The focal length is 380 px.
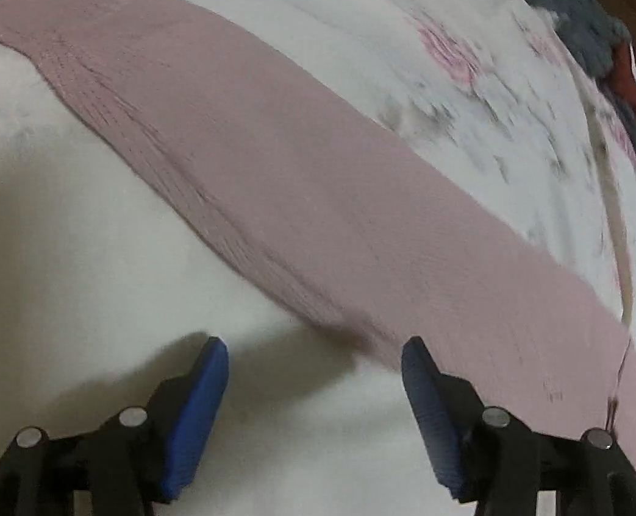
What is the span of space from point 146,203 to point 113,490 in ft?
0.34

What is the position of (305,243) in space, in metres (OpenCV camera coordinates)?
(-0.005, -0.006, 0.151)

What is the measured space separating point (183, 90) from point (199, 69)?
1.8 cm

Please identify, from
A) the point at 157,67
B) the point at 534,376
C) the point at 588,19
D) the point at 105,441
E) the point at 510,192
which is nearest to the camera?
the point at 105,441

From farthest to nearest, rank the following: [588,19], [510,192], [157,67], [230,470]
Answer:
1. [588,19]
2. [510,192]
3. [157,67]
4. [230,470]

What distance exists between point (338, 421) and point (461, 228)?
0.439 ft

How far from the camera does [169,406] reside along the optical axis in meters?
0.08

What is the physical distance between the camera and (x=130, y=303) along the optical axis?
0.367 ft

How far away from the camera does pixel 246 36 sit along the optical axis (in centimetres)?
18.8

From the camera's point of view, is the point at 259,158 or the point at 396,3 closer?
the point at 259,158

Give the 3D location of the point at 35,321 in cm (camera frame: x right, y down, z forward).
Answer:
(-8.9, 2.0, 9.2)

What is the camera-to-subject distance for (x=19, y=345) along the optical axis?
0.09 m

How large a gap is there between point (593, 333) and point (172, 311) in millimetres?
318

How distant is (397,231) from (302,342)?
75 millimetres

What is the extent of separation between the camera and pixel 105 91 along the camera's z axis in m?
0.13

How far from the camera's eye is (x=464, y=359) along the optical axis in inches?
6.70

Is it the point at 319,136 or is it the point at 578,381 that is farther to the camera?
the point at 578,381

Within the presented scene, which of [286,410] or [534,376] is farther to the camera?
[534,376]

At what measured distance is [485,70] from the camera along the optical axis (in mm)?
354

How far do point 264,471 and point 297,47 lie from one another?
0.730 feet

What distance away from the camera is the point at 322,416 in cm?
12.7

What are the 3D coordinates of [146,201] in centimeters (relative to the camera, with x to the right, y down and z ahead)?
(-6.4, -2.1, 12.8)

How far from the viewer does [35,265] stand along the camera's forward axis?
0.10 m
